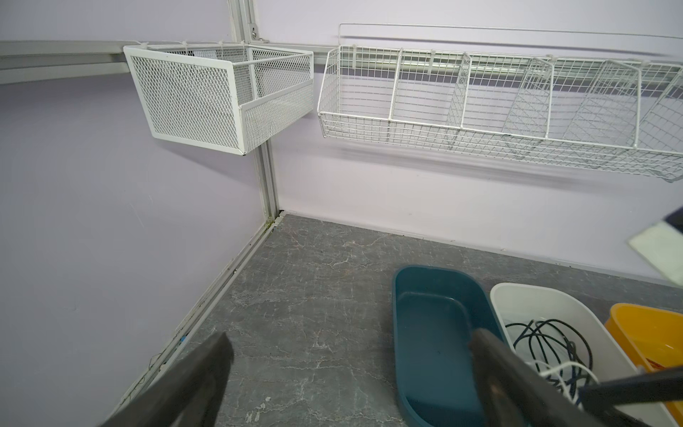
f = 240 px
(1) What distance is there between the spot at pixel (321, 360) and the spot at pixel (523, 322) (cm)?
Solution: About 37.4 centimeters, straight-line.
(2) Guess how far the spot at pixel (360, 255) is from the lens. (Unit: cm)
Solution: Roughly 57.5 centimeters.
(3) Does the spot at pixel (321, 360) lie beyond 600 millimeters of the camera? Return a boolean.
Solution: False
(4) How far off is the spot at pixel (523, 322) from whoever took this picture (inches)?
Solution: Maybe 17.5 inches.
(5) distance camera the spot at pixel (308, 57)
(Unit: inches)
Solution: That's 18.6 inches.
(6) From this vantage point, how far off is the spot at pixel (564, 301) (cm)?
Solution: About 42.4 centimeters from the camera.
